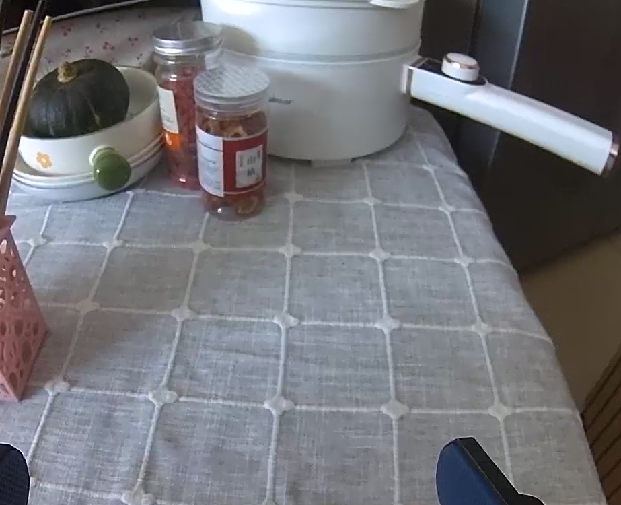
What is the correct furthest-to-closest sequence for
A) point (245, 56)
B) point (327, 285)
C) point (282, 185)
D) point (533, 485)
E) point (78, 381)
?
point (282, 185)
point (245, 56)
point (327, 285)
point (78, 381)
point (533, 485)

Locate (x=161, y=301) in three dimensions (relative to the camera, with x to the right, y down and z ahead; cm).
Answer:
(-10.8, 3.6, 34.6)

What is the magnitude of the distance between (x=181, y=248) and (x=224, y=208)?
0.053m

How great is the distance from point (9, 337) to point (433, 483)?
27.2cm

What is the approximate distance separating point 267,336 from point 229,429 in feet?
0.248

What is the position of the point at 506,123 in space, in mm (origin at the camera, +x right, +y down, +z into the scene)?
(185, -120, 421)

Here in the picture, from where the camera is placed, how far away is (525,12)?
1.531 ft

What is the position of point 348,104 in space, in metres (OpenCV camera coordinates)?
(0.038, -0.137, 0.442)

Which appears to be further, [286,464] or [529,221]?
[529,221]

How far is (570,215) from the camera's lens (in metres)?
0.814

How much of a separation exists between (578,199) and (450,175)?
45.6 centimetres

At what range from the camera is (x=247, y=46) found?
1.329 ft

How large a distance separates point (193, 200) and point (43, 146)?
0.146 metres

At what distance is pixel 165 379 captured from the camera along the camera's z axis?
29.6 cm

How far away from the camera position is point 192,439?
26.6 cm

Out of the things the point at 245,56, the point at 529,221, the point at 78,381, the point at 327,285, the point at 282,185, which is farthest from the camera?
the point at 529,221

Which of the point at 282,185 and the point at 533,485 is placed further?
the point at 282,185

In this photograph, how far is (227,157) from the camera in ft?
1.244

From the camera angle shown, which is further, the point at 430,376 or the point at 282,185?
the point at 282,185

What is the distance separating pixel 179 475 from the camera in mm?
247

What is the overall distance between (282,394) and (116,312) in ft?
0.448

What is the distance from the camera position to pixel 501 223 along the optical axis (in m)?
0.685

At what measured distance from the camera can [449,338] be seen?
0.340 metres
